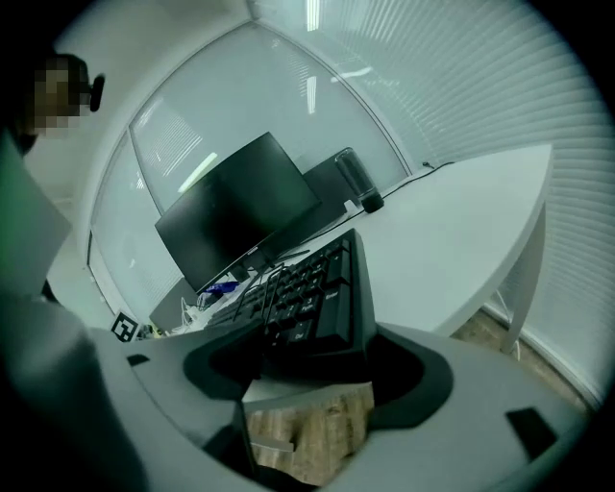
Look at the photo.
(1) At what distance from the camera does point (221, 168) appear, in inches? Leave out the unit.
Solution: 18.1
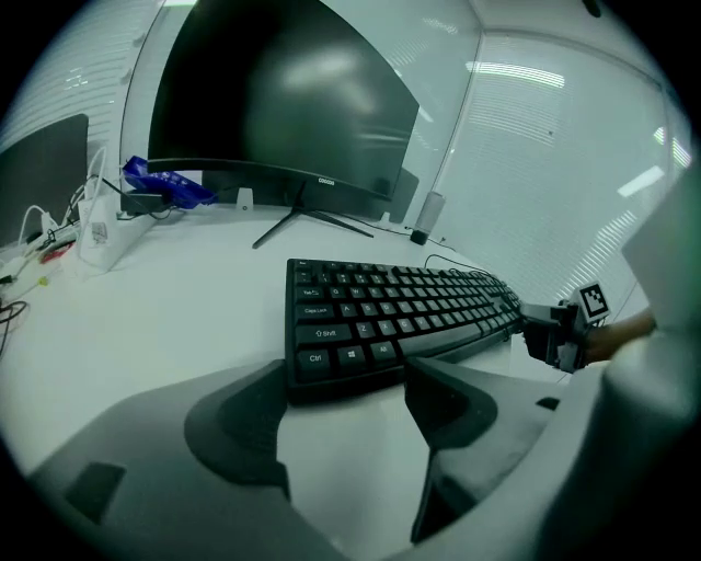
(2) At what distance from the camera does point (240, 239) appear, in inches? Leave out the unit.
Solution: 9.6
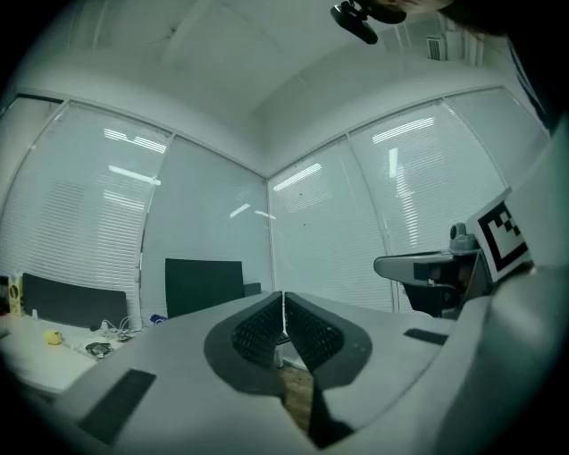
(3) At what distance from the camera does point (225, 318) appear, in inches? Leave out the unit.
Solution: 2.5
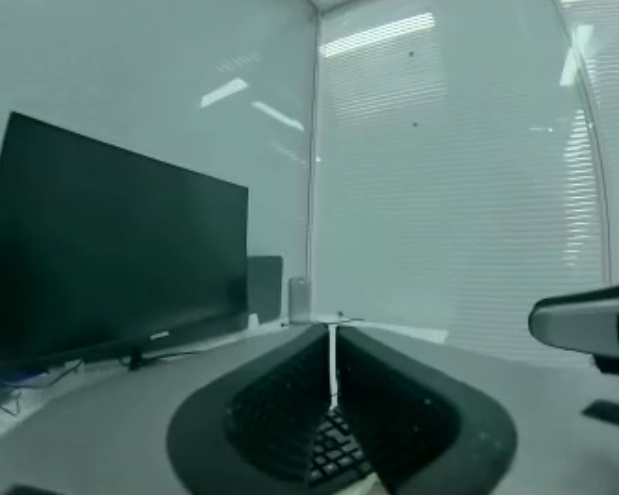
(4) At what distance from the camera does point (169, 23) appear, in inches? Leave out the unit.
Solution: 24.8
